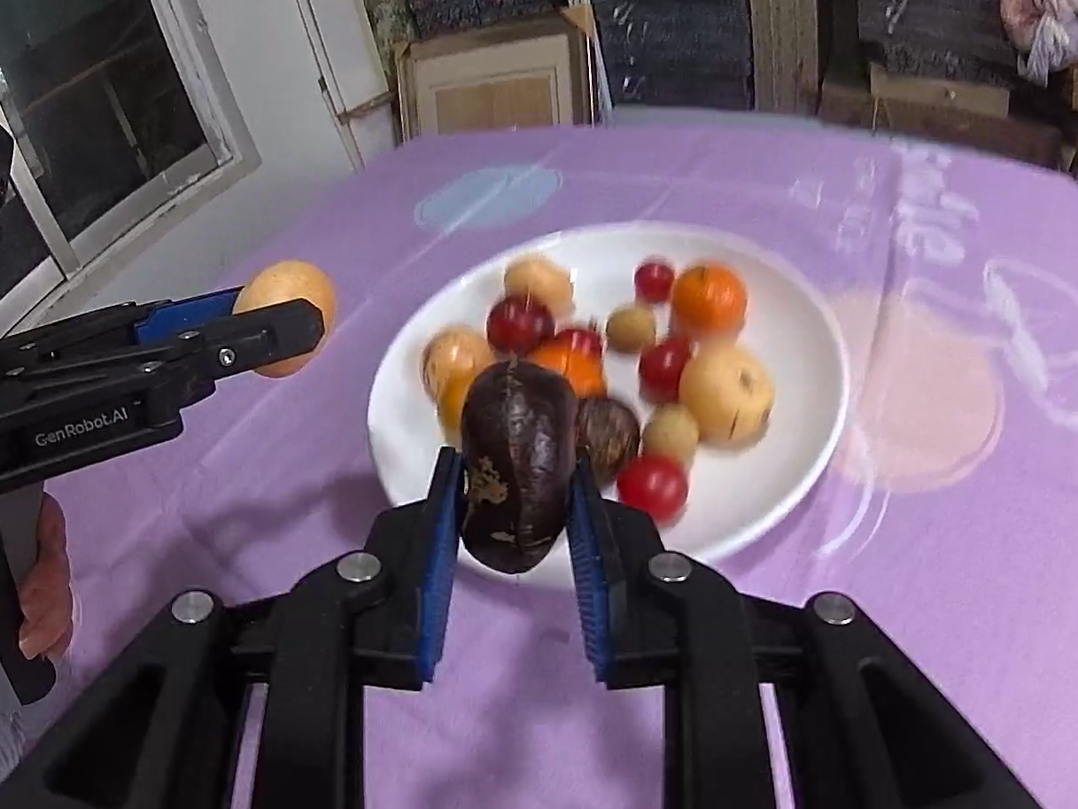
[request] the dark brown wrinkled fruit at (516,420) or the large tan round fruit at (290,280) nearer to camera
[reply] The dark brown wrinkled fruit.
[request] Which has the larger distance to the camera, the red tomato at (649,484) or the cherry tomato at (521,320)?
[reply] The cherry tomato.
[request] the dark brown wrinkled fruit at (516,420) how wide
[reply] 2.1 centimeters.
